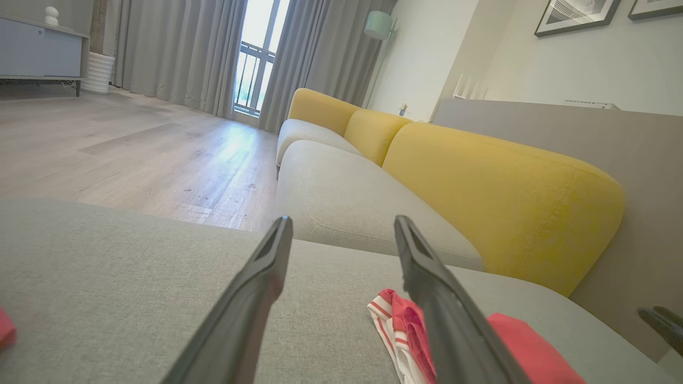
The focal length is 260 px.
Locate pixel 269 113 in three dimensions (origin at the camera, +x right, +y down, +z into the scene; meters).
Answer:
(-0.931, -1.175, 3.373)

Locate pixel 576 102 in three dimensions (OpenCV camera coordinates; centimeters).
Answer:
(99.7, -43.2, 106.1)

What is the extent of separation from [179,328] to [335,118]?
2.666 metres

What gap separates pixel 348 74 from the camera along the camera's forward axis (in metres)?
3.400

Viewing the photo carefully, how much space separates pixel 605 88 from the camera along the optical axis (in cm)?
108.2

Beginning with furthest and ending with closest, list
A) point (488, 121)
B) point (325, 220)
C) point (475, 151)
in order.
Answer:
point (488, 121)
point (475, 151)
point (325, 220)

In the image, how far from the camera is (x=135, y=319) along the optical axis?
198mm

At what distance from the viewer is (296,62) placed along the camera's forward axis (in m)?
3.222

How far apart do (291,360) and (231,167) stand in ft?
5.605

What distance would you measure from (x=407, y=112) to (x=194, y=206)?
5.905 ft

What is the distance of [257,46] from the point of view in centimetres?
321.1

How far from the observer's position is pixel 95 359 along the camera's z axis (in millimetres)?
163

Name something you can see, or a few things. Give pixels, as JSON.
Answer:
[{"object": "garment", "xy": [512, 341]}]

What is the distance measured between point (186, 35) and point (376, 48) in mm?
2277

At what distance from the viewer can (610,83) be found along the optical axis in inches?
41.95

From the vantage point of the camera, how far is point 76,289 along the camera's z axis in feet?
0.672

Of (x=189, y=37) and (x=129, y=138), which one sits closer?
(x=129, y=138)

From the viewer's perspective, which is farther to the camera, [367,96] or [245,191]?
[367,96]
